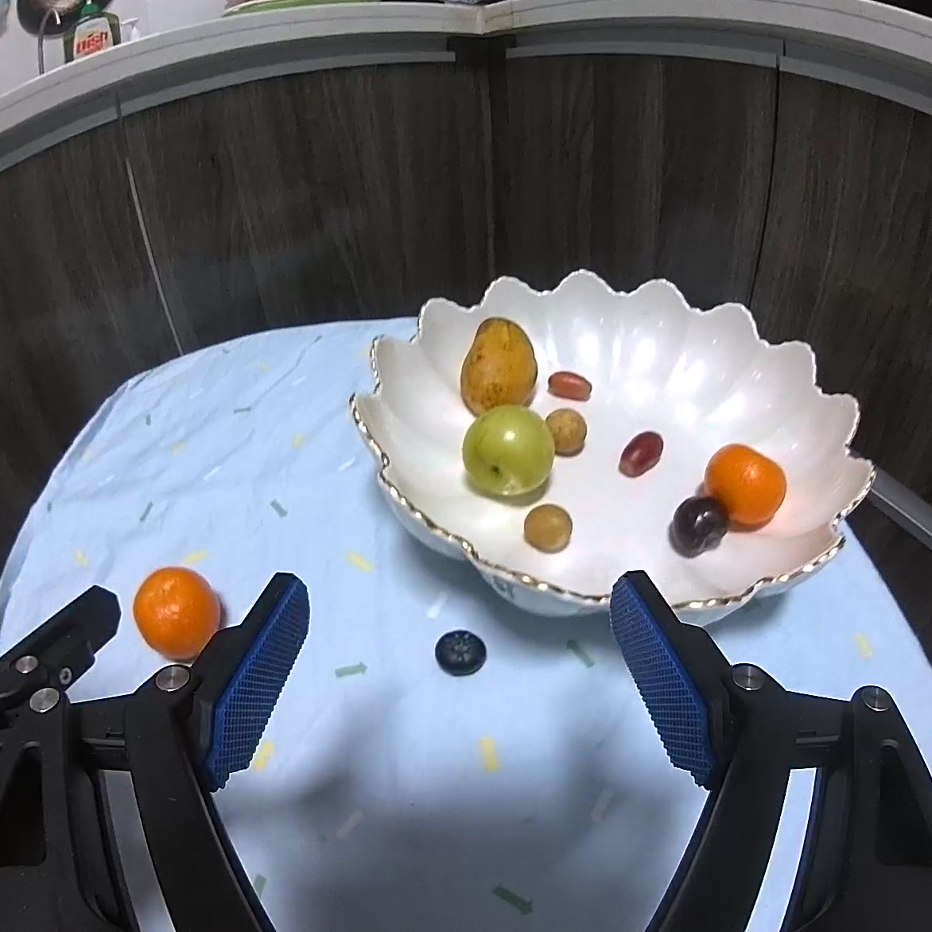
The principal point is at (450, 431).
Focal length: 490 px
Give the position of the blueberry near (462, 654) in the camera frame (x forward, y left, z up), in inches. -> (7.6, -0.1, -3.5)
Where is the green apple located with respect to the camera? Answer as x, y, z in inches, with axes x forward, y left, z up. -> (9.5, -0.9, -0.1)
